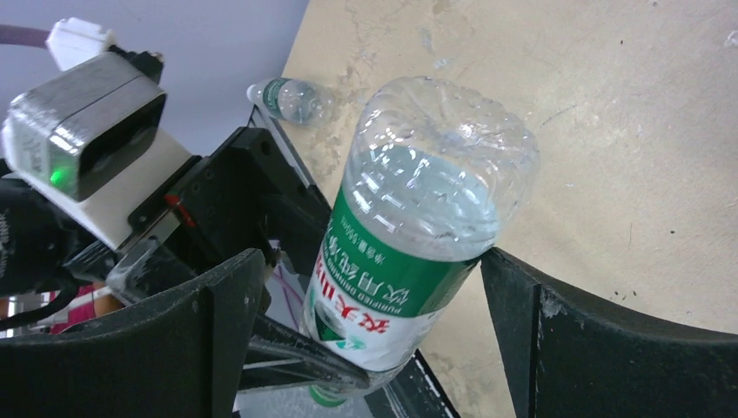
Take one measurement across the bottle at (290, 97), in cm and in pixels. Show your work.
True size ~ 5.8 cm
Edges: (286, 119), (294, 79)
Size in pixels = sqrt((294 - 286)**2 + (119 - 79)**2) = 41 px
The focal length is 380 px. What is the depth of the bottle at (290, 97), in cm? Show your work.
Depth = focal length * true size / size in pixels = 380 * 5.8 / 41 = 53.8 cm
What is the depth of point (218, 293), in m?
0.105
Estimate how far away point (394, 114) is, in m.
0.116
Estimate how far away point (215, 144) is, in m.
0.753
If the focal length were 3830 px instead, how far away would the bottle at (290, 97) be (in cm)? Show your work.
Depth = focal length * true size / size in pixels = 3830 * 5.8 / 41 = 541.8 cm
